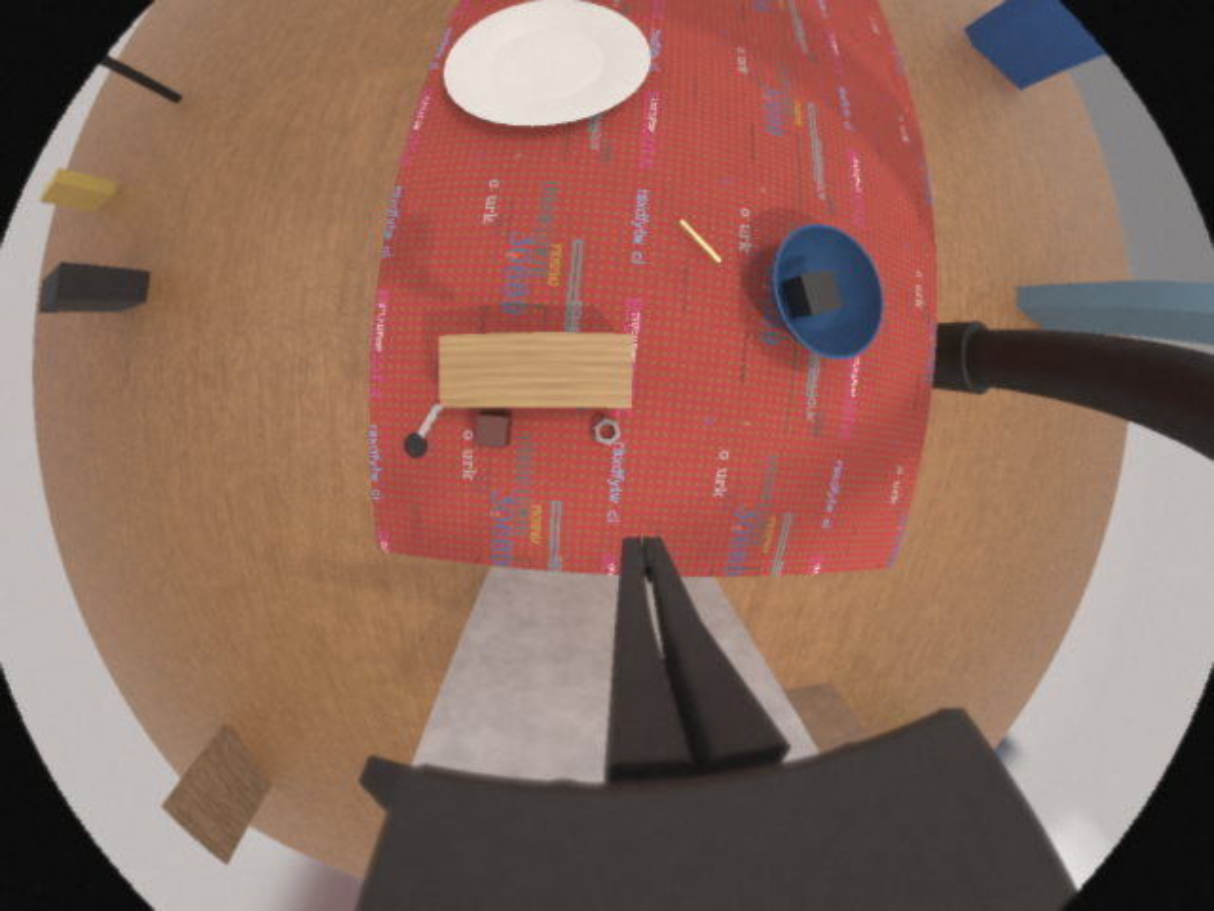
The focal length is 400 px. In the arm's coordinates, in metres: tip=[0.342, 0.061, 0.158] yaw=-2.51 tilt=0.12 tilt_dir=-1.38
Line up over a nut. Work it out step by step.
Nut: at (607, 439)
Spot straight below the gripper: (604, 436)
Error right in the image ≈ 0.002 m
Error up in the image ≈ 0.000 m
Image right, in the arm's axes = (cos(yaw), sin(yaw)) = (cos(-2.51), sin(-2.51)) = (-0.807, -0.590)
Image up, in the arm's axes = (-sin(yaw), cos(yaw)) = (0.590, -0.807)
Move = error right × image right + error up × image up = 0.002 × (-0.807, -0.590) + 0.000 × (0.590, -0.807) = (-0.002, -0.001) m
New position = tip + move = (0.342, 0.061) + (-0.002, -0.001) = (0.340, 0.060) m
Distance to move = √((-0.002)² + (-0.001)²) = 0.002 m
Lined up before the move (within 0.02 m)? 0.002 < 0.02, so yes
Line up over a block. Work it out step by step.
Block: at (535, 371)
Spot straight below the gripper: (604, 436)
Error right in the image ≈ -0.050 m
Error up in the image ≈ 0.055 m
Image right, in the arm's axes = (cos(yaw), sin(yaw)) = (cos(-2.51), sin(-2.51)) = (-0.807, -0.590)
Image up, in the arm's axes = (-sin(yaw), cos(yaw)) = (0.590, -0.807)
Move = error right × image right + error up × image up = -0.050 × (-0.807, -0.590) + 0.055 × (0.590, -0.807) = (0.073, -0.015) m
New position = tip + move = (0.342, 0.061) + (0.073, -0.015) = (0.415, 0.046) m
Distance to move = √(0.073² + (-0.015)²) = 0.075 m
Lined up before the move (within 0.02 m)? 0.075 ≥ 0.02, so no
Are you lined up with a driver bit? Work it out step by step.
Driver bit: at (698, 240)
Spot straight below the gripper: (604, 436)
Error right in the image ≈ 0.077 m
Error up in the image ≈ 0.170 m
Image right, in the arm's axes = (cos(yaw), sin(yaw)) = (cos(-2.51), sin(-2.51)) = (-0.807, -0.590)
Image up, in the arm's axes = (-sin(yaw), cos(yaw)) = (0.590, -0.807)
Move = error right × image right + error up × image up = 0.077 × (-0.807, -0.590) + 0.170 × (0.590, -0.807) = (0.038, -0.183) m
New position = tip + move = (0.342, 0.061) + (0.038, -0.183) = (0.380, -0.122) m
Distance to move = √(0.038² + (-0.183)²) = 0.187 m
Lined up (within 0.02 m)? 0.187 ≥ 0.02, so no
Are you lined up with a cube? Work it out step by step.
Cube: at (494, 429)
Spot straight below the gripper: (604, 436)
Error right in the image ≈ -0.087 m
Error up in the image ≈ 0.010 m
Image right, in the arm's axes = (cos(yaw), sin(yaw)) = (cos(-2.51), sin(-2.51)) = (-0.807, -0.590)
Image up, in the arm's axes = (-sin(yaw), cos(yaw)) = (0.590, -0.807)
Move = error right × image right + error up × image up = -0.087 × (-0.807, -0.590) + 0.010 × (0.590, -0.807) = (0.076, 0.043) m
New position = tip + move = (0.342, 0.061) + (0.076, 0.043) = (0.418, 0.104) m
Distance to move = √(0.076² + 0.043²) = 0.087 m
Lined up (within 0.02 m)? 0.087 ≥ 0.02, so no
